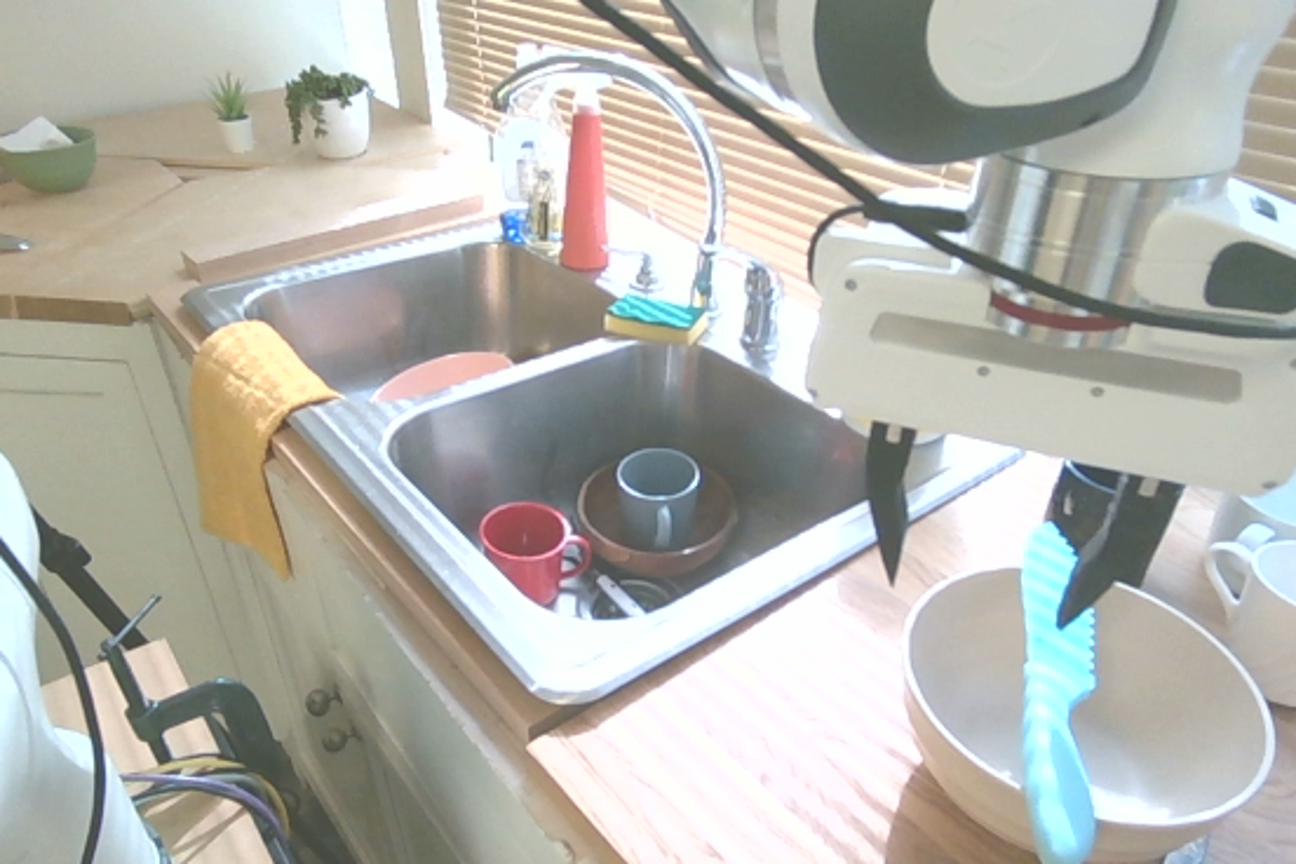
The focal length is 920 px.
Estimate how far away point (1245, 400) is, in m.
0.346
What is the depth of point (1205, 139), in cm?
29.8
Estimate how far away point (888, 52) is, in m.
0.255
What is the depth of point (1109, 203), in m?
0.309
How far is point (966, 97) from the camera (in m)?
0.261
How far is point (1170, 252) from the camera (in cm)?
31.2
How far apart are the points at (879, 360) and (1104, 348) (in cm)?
8.7
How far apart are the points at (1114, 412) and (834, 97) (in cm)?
18.6
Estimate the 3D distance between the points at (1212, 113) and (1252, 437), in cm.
12.5
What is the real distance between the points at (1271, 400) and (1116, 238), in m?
0.093
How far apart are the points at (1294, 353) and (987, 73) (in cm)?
16.4
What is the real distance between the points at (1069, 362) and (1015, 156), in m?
0.088
